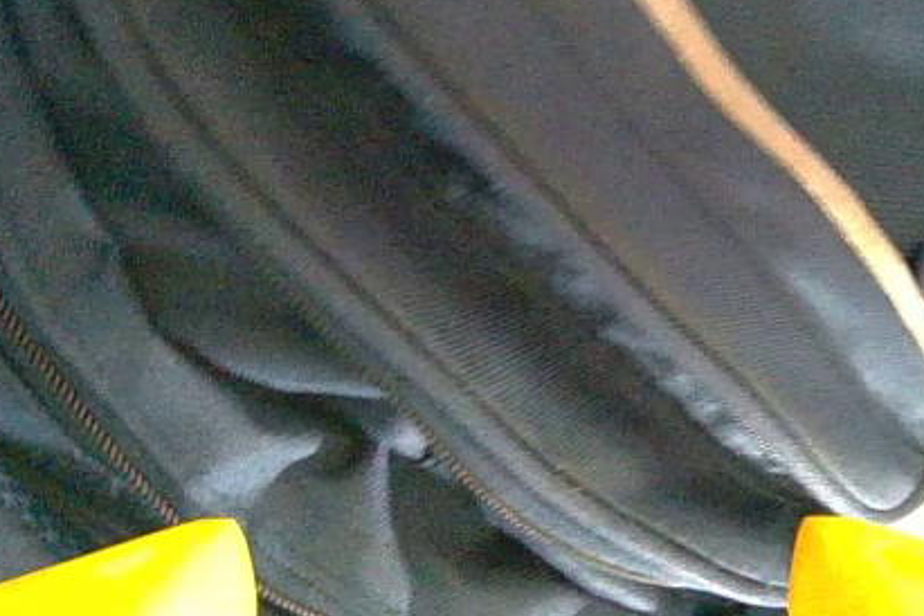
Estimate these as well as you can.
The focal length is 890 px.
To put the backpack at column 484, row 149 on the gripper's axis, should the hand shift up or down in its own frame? up
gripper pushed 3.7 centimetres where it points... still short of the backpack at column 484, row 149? yep
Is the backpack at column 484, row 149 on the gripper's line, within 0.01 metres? nope
